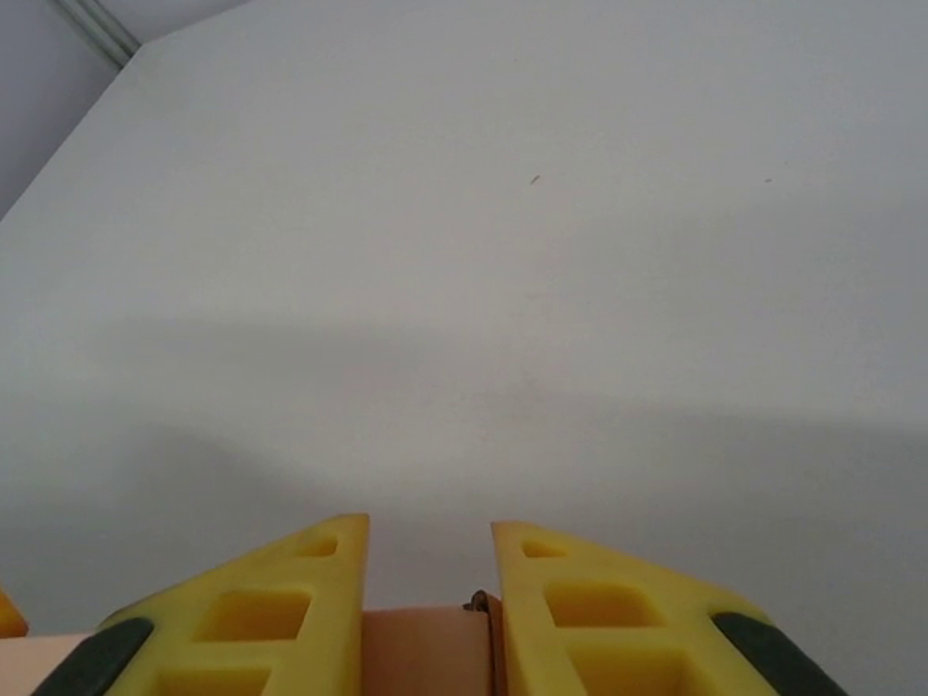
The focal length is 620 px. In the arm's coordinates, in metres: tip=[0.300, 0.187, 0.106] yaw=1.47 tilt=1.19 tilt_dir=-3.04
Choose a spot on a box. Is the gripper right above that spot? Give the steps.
Box: at (422, 652)
Going straight down, the gripper lands at: (596, 661)
Gap right in the image ≈ 0.007 m (as if seen from straight overhead; perspective puts the point's pixel left of the landing spot)
Gap up in the image ≈ -0.017 m
Image right, in the arm's axes = (cos(yaw), sin(yaw)) = (cos(1.47), sin(1.47)) = (0.101, 0.995)
Image up, in the arm's axes = (-sin(yaw), cos(yaw)) = (-0.995, 0.101)
Move = gap right × image right + gap up × image up = 0.007 × (0.101, 0.995) + (-0.017) × (-0.995, 0.101) = (0.018, 0.005) m
Goal = tip + move = (0.300, 0.187) + (0.018, 0.005) = (0.318, 0.192) m
Length of the move = √(0.018² + 0.005²) = 0.019 m
Lined up (within 0.02 m)? 0.019 < 0.02, so yes
